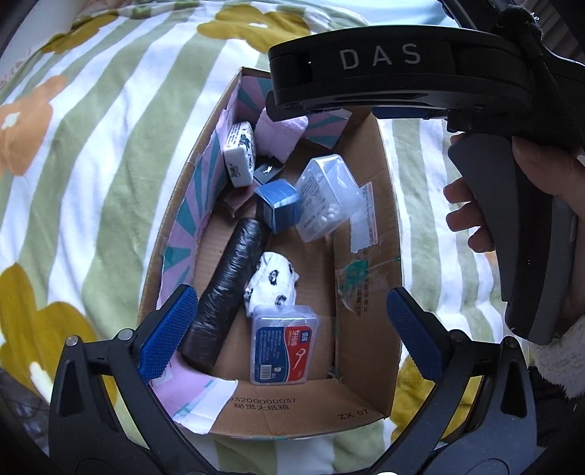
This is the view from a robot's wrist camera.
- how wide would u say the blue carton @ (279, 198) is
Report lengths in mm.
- 49 millimetres
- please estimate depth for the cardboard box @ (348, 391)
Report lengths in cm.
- 15.3 centimetres
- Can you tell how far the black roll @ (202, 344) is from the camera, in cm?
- 15.6 centimetres
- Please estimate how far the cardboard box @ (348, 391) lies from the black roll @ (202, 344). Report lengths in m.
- 0.133 metres
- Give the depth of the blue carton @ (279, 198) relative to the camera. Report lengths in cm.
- 20.6 centimetres
